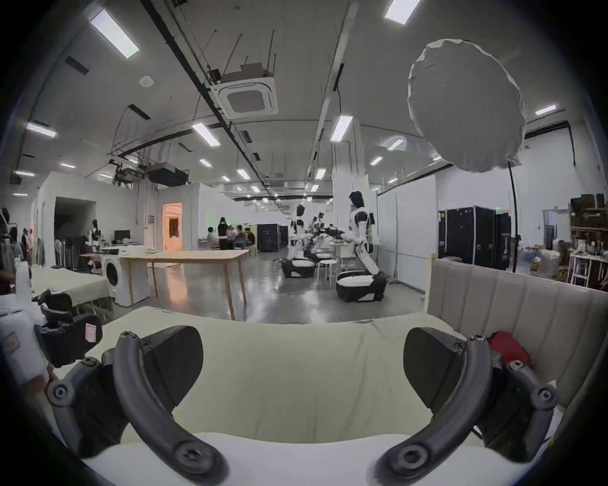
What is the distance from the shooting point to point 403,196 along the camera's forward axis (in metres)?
2.77

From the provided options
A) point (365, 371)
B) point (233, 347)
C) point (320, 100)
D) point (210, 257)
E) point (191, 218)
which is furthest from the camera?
point (191, 218)

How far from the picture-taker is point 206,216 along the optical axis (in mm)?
6618

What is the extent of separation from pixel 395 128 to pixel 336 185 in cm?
370.8

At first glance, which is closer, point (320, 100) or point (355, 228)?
point (355, 228)

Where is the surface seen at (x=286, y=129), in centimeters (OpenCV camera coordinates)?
(-70.3, -452.3, 623.6)

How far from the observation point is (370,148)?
6823 mm

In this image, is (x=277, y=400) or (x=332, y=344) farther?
(x=332, y=344)

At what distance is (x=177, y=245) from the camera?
251.01 inches

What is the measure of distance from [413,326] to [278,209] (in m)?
8.44

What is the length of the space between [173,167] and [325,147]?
6080 millimetres

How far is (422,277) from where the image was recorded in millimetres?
2358

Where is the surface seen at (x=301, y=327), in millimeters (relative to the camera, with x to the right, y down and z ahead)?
(-12, 463, 911)

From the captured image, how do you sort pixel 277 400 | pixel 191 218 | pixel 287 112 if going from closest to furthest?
pixel 277 400
pixel 287 112
pixel 191 218

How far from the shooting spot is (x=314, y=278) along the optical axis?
375.6 centimetres

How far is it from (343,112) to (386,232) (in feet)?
15.24

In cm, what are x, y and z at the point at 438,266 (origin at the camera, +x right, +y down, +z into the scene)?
(77.5, 13.7, 84.7)

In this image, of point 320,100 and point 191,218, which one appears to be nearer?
point 320,100

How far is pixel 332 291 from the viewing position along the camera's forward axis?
2853mm

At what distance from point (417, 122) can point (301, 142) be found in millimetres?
7337

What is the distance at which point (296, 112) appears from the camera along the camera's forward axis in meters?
5.17

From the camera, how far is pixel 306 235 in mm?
3748

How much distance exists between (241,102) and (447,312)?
3.75 meters
